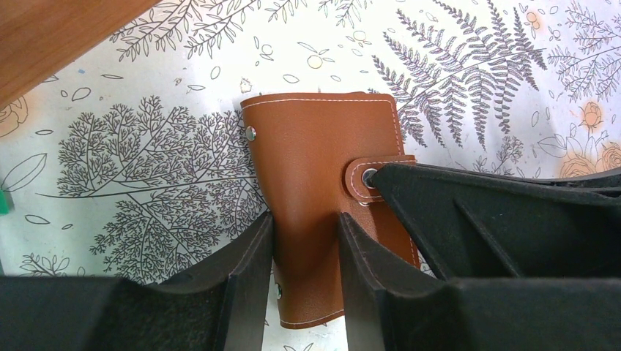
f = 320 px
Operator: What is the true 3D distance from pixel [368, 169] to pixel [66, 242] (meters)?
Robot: 0.136 m
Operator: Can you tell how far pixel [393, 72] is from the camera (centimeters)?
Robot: 18.5 cm
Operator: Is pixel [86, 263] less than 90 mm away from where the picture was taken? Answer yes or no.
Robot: No
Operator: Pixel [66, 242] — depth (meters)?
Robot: 0.130 m
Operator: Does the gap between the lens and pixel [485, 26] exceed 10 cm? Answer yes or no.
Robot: Yes
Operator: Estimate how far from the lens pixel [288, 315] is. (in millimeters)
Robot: 143 mm
